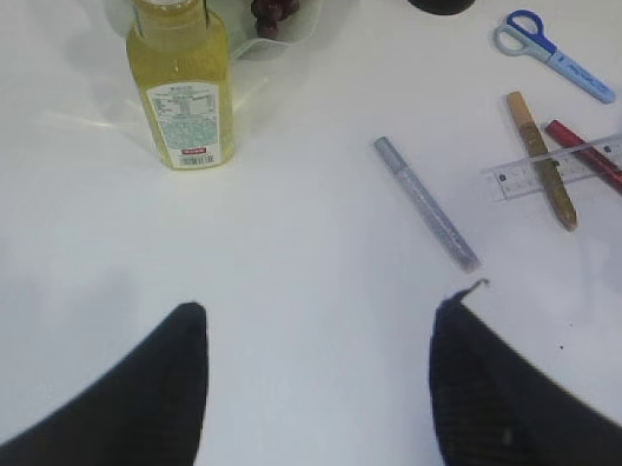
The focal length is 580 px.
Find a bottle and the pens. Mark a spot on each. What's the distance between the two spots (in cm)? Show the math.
Bottle: at (177, 57), depth: about 33.1 cm
Pens: at (427, 202), depth: about 46.0 cm
Gap in the image plane: about 18.9 cm
Depth gap = 46.0 - 33.1 = 12.9 cm
Straight-line distance = sqrt(gap in the image plane^2 + depth gap^2) = sqrt(18.9^2 + 12.9^2) = 22.9 cm
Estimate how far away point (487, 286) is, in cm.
44.9
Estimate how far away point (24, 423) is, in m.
0.381
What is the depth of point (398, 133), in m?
0.493
